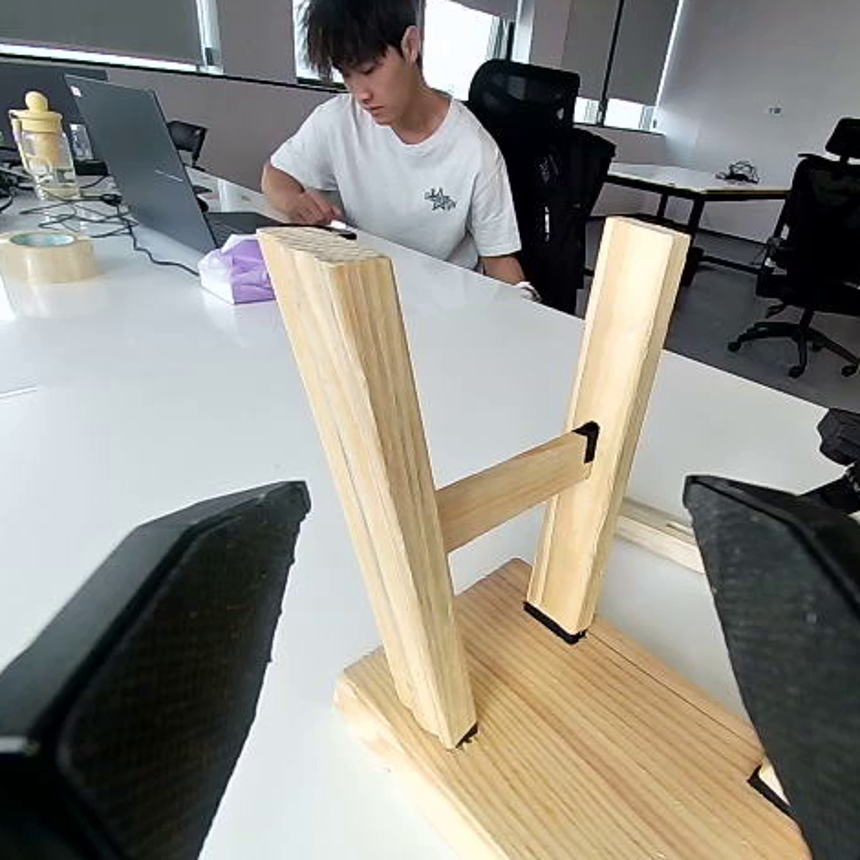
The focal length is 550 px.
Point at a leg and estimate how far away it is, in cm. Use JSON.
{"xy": [630, 310], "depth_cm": 24.8}
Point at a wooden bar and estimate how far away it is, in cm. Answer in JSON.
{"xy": [487, 498], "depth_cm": 22.8}
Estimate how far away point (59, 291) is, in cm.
70.3
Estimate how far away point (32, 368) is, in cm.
53.5
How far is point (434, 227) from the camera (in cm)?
120.2
